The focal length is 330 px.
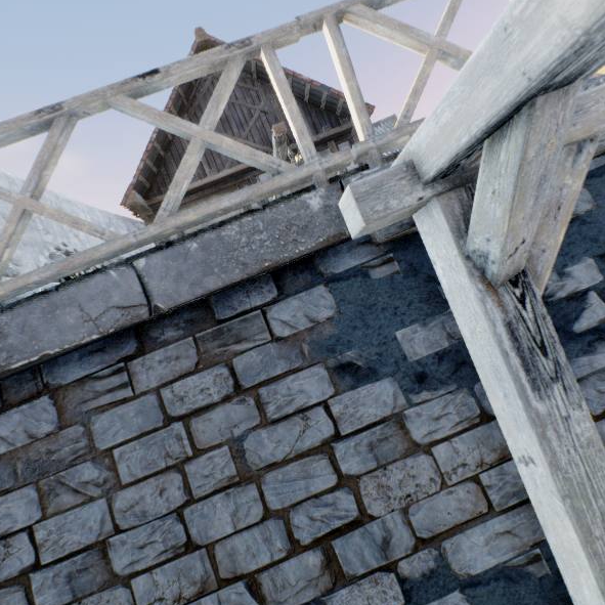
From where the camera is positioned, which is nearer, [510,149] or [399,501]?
[510,149]

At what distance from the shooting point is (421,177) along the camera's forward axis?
1.42 meters

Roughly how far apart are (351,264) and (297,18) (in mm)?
1719

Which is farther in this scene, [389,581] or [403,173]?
[389,581]

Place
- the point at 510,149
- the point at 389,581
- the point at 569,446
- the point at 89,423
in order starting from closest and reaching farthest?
the point at 510,149
the point at 569,446
the point at 389,581
the point at 89,423

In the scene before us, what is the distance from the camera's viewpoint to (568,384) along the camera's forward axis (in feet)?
4.67

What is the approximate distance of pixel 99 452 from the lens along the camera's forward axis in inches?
81.7

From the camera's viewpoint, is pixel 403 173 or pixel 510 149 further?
pixel 403 173

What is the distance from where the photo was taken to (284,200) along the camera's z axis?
7.52 ft

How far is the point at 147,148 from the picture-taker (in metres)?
7.27

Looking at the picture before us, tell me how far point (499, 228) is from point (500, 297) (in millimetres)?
333

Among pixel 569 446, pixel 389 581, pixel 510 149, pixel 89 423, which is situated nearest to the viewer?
pixel 510 149

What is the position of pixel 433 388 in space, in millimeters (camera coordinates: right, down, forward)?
(851, 562, 2151)

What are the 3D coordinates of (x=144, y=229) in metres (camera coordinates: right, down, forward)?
(-1.04, -0.48, 2.13)

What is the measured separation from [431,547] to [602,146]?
2.92m

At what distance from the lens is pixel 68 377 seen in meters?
2.17

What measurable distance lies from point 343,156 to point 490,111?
54.0 inches

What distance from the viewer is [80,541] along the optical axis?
1.97 metres

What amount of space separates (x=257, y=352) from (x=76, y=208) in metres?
5.98

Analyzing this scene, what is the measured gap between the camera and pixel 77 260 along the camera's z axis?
209cm

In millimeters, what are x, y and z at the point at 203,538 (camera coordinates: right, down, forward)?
(-612, 1451, 1974)

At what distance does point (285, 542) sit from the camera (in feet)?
6.47

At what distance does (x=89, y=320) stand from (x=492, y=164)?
2.25m
